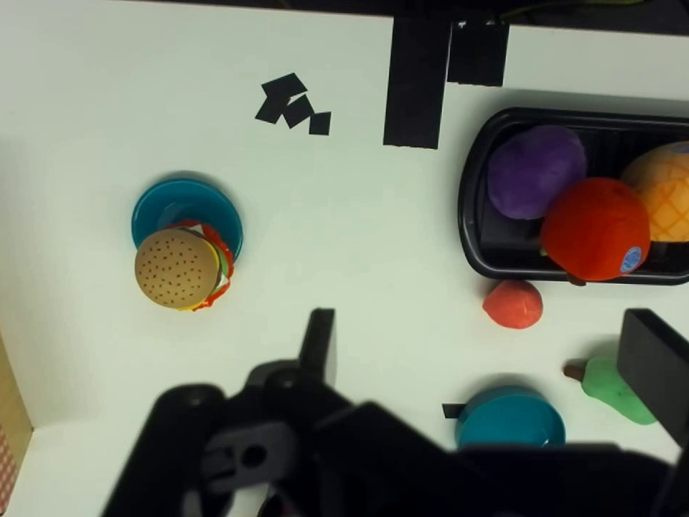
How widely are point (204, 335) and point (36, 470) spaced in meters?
0.239

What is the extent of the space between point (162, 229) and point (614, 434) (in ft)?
1.699

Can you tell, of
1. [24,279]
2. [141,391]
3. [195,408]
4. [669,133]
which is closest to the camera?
[195,408]

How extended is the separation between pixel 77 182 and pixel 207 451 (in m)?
0.458

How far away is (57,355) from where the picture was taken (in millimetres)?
533

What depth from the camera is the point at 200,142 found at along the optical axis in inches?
18.93

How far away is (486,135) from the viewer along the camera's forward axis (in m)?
0.449

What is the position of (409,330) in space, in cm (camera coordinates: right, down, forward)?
(6.6, 7.3, 53.2)

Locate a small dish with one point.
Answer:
(188, 199)

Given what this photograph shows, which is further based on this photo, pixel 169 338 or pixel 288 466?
pixel 169 338

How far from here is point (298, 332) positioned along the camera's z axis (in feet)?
1.744

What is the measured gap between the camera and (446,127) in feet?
1.557

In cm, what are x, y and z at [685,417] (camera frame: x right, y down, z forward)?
(8.2, 3.8, 12.2)

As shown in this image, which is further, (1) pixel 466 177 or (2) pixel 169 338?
(2) pixel 169 338

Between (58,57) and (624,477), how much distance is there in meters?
0.516

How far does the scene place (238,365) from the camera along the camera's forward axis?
54.1cm

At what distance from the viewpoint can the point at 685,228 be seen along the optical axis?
1.373 ft

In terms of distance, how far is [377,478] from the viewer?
0.267ft
